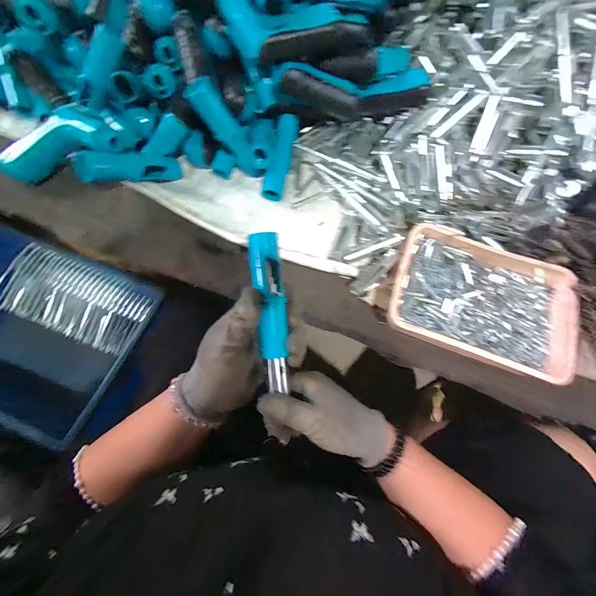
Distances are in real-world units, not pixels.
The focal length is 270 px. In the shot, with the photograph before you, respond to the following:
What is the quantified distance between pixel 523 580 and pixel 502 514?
0.047 m

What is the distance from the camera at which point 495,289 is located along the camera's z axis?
34.5 centimetres

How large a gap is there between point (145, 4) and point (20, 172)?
243 millimetres

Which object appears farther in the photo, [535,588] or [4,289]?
[4,289]

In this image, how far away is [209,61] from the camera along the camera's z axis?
1.119 ft

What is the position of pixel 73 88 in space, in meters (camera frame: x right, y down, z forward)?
(-0.295, -0.276, 0.362)

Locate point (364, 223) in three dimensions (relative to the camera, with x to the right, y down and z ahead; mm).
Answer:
(90, -100, 372)

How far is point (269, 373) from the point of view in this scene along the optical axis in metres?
0.272

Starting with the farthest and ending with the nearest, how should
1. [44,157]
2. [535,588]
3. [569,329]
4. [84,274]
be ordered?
1. [84,274]
2. [44,157]
3. [569,329]
4. [535,588]

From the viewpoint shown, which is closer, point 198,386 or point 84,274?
point 198,386

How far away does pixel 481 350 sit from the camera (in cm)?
31.4

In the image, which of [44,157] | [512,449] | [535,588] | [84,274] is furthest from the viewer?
[84,274]

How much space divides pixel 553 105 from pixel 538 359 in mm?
342

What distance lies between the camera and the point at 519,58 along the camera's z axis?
13.62 inches

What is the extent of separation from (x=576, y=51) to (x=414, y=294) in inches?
15.72

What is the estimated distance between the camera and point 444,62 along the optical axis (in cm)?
37.0

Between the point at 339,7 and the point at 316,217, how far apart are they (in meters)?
0.235

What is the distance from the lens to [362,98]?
35.7 cm

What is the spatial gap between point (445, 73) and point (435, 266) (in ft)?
0.873

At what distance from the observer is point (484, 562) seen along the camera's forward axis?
24.2 cm

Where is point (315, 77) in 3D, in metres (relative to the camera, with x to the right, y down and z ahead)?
(0.022, -0.268, 0.333)

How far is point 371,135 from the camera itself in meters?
0.397
